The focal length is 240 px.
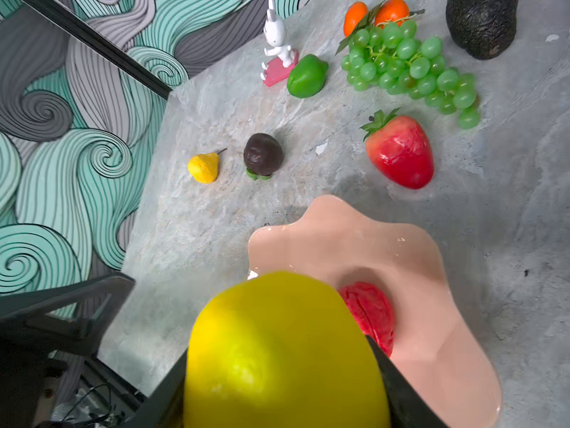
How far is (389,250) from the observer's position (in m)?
0.227

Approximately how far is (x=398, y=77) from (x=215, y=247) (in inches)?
14.20

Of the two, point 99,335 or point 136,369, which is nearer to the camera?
point 99,335

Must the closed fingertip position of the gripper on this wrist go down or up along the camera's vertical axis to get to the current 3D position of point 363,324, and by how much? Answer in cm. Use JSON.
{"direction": "down", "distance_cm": 3.2}

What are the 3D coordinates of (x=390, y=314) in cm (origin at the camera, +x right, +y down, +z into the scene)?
(9.1, 8.2, 21.1)

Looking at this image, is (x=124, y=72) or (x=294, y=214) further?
(x=124, y=72)

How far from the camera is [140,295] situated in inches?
20.99

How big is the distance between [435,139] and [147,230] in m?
0.616

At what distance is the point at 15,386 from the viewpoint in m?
0.145

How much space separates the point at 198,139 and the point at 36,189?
0.378 metres

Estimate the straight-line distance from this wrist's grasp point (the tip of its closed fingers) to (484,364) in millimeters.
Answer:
144

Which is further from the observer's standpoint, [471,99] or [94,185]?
[94,185]

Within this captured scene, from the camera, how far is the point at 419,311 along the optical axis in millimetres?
209

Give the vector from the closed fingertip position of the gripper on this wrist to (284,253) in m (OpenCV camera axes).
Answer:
(0.001, -0.004, 0.200)

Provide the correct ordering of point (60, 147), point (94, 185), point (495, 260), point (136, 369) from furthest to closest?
point (94, 185) → point (60, 147) → point (136, 369) → point (495, 260)

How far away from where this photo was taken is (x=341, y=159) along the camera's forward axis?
1.079 ft

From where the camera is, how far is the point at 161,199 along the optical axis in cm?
59.5

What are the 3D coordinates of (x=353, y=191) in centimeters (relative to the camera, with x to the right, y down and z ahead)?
(8.7, -2.7, 30.6)

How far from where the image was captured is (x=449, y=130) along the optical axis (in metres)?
0.261

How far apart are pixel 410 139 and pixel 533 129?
10.5 cm

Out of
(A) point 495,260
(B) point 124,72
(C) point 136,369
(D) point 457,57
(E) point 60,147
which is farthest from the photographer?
(B) point 124,72

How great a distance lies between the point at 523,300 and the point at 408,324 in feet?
0.293

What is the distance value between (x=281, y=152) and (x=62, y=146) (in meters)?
0.576

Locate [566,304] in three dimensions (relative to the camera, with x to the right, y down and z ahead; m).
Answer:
(0.212, 0.063, 0.183)

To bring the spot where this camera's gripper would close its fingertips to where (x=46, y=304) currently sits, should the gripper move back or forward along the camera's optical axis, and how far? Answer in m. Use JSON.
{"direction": "forward", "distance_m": 0.045}

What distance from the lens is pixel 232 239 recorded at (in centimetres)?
41.0

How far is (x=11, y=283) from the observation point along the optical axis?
1.655 feet
